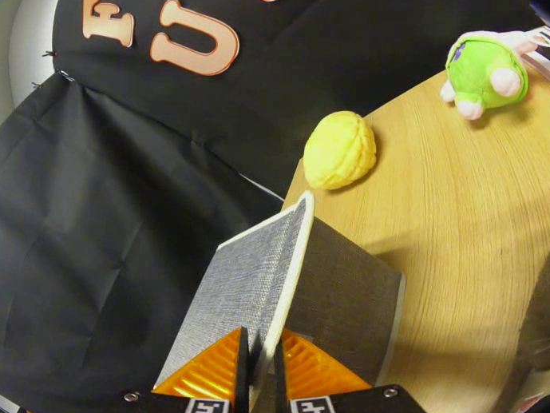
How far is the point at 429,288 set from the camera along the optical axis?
240 mm

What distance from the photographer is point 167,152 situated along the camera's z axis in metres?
0.989

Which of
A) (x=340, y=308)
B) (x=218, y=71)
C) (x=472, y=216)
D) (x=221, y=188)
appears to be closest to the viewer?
(x=340, y=308)

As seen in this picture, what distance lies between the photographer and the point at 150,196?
936 millimetres

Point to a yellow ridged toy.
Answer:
[339, 151]

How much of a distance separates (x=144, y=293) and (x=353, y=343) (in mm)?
871

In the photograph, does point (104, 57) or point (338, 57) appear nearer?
point (338, 57)

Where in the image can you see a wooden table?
[461, 209]

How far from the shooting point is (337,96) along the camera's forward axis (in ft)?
2.231

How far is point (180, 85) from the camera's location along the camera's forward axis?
2.724 ft

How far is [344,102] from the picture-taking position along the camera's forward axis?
69.2cm

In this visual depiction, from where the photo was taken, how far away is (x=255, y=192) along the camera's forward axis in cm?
113.0

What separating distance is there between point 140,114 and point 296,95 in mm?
729

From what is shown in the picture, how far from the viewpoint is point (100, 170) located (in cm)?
88.7

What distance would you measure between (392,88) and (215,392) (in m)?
0.751

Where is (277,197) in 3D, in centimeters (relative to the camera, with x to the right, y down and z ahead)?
(1.2, -4.7, 120.2)

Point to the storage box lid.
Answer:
(254,285)

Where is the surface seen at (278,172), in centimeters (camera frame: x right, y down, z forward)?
(1.5, -16.4, 110.6)

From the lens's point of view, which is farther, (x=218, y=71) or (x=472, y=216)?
(x=218, y=71)

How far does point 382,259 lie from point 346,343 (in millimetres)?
175
